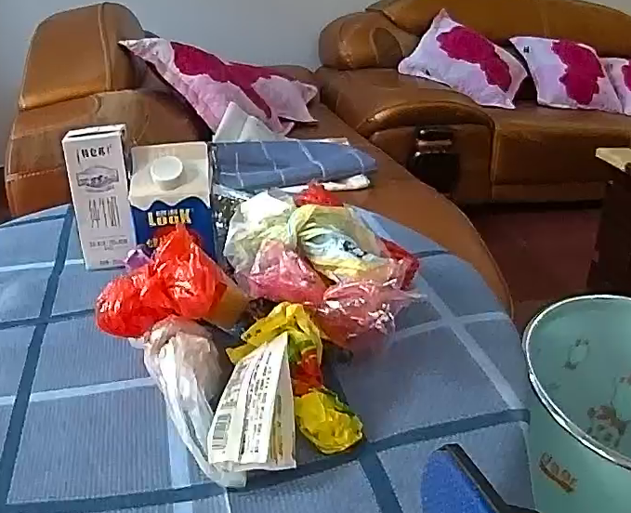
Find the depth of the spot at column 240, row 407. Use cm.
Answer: About 30.2 cm
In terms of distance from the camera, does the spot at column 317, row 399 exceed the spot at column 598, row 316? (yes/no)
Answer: No
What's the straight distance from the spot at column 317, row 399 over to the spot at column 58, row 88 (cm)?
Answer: About 129.9 cm
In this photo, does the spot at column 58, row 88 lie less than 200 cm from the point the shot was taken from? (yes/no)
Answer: Yes
